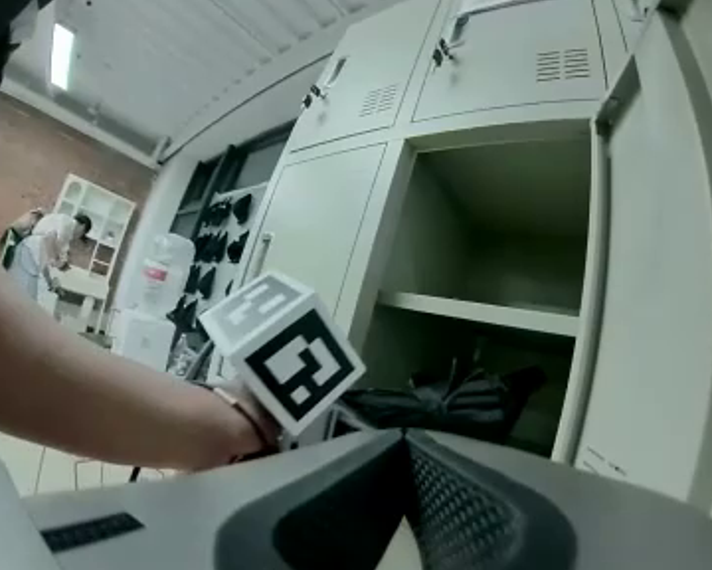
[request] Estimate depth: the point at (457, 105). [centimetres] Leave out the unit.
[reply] 34.5
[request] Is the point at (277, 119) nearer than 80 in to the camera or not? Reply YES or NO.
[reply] NO
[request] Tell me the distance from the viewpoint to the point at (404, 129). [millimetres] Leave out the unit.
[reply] 393
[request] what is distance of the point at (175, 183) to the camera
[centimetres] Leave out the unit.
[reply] 347.9
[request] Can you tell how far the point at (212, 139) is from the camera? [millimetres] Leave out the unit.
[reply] 3177
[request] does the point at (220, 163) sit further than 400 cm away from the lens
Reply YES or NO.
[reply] NO
